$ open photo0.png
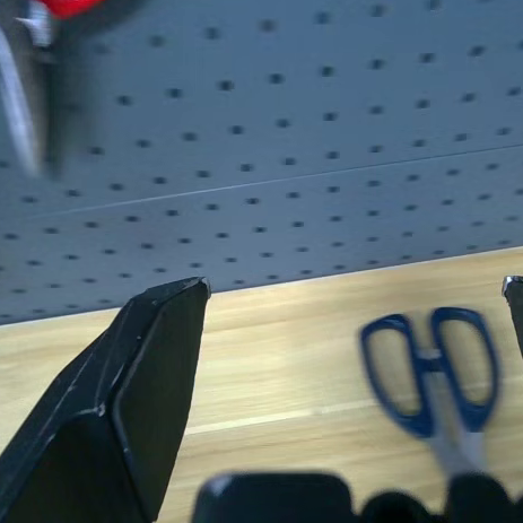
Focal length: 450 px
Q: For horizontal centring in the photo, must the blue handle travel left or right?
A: left
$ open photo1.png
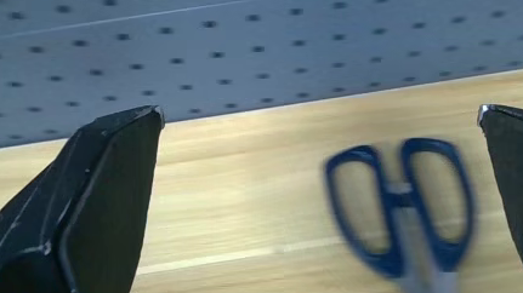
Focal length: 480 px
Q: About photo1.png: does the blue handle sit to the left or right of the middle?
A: right
